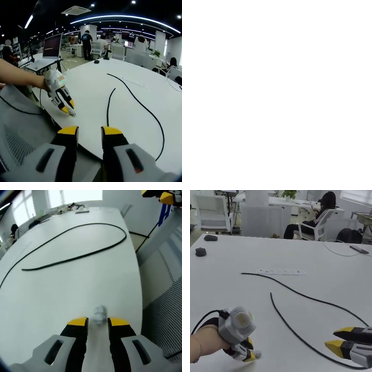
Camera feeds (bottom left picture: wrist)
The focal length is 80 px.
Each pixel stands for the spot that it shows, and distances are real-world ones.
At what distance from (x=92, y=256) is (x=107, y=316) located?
16.3 cm

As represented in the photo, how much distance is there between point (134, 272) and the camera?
18.2 centimetres

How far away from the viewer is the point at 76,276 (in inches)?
7.39

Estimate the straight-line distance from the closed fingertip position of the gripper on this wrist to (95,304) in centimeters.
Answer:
3.8

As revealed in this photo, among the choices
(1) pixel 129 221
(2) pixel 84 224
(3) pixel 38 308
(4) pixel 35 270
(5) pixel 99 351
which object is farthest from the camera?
(1) pixel 129 221

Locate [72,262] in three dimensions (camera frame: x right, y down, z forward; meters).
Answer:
(-0.052, -0.049, 0.213)

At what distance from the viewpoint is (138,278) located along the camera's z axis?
0.171 meters

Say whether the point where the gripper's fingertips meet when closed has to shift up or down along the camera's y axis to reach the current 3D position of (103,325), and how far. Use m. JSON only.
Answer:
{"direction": "down", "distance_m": 0.020}

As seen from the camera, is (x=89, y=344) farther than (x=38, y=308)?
No

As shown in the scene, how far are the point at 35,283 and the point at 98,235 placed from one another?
0.952 feet

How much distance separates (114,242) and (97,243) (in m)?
0.063

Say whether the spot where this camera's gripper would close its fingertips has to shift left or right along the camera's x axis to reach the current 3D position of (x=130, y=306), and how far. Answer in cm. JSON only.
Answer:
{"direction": "right", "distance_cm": 6.5}

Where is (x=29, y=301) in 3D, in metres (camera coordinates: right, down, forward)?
(-0.162, 0.051, 0.160)

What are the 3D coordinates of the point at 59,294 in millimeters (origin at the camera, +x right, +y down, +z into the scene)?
(-71, 29, 166)

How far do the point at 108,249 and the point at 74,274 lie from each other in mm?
136

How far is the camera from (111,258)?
0.212 meters

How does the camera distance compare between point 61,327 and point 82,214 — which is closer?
point 61,327

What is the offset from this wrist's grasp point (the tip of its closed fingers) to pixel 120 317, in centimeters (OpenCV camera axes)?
(4.0, 0.9, 1.7)

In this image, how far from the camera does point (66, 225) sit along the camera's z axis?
418 millimetres

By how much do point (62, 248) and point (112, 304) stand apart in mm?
243

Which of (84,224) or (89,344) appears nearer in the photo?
(89,344)

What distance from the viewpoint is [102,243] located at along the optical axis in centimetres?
25.9

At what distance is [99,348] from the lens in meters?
0.103

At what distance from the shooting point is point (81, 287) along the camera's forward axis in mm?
170

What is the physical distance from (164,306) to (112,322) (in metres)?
0.143

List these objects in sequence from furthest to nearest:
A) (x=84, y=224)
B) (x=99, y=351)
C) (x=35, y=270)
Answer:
(x=84, y=224) > (x=35, y=270) > (x=99, y=351)

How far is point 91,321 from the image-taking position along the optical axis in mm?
132
